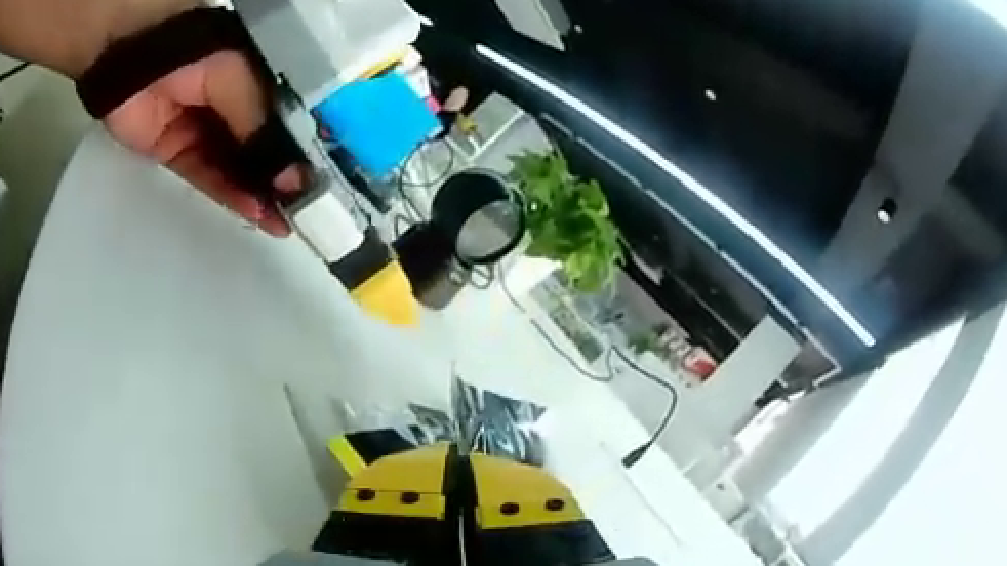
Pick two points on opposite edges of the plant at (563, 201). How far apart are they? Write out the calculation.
True size ≈ 31.9 cm
Edge pixels: (552, 152), (585, 290)
Size in pixels = √((585 − 552)² + (290 − 152)²) = 142 px
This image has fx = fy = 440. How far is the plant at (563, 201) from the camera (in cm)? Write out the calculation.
Distance = focal length × true size / size in pixels = 440 × 31.9 / 142 = 98.8 cm
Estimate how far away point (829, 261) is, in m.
2.83
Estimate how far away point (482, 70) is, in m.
5.56
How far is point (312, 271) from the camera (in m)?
0.26
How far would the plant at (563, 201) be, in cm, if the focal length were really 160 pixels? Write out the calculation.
Distance = focal length × true size / size in pixels = 160 × 31.9 / 142 = 35.9 cm
